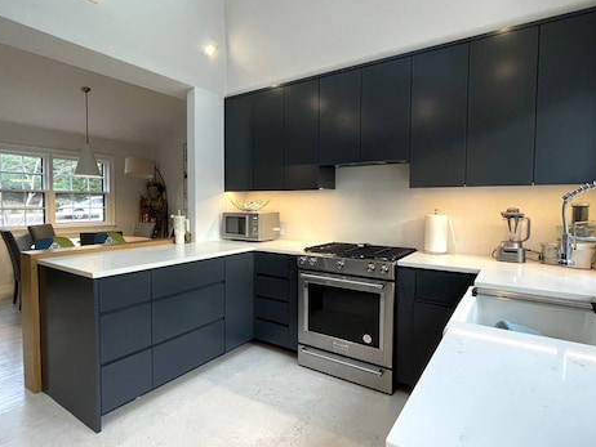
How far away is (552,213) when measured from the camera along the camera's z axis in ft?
8.21

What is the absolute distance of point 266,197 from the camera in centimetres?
370

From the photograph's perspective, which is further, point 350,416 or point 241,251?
point 241,251

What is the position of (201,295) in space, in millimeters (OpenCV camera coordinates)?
(-721, 533, 2542)

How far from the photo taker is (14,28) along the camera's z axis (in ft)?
6.49

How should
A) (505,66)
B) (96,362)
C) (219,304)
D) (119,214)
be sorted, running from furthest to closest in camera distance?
(119,214) → (219,304) → (505,66) → (96,362)

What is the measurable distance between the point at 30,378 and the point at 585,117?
3.92 metres

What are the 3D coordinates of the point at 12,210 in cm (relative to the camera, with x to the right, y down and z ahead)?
(-408, -19, 472)

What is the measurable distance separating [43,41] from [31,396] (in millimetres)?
2363

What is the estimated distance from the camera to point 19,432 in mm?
1915

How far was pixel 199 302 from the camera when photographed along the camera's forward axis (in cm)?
252

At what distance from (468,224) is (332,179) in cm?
119

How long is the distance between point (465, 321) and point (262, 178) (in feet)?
7.63

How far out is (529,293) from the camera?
1716 mm

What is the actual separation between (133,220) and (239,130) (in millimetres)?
3803

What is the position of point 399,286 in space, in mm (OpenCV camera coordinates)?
(674, 425, 2391)

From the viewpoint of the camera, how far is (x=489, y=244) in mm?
2699

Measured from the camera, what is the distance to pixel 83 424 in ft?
6.58

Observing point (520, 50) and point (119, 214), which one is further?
point (119, 214)

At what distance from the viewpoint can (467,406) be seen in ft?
2.42

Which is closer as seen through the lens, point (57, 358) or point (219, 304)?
point (57, 358)

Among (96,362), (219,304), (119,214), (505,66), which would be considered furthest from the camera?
(119,214)

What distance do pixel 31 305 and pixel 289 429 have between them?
189 cm
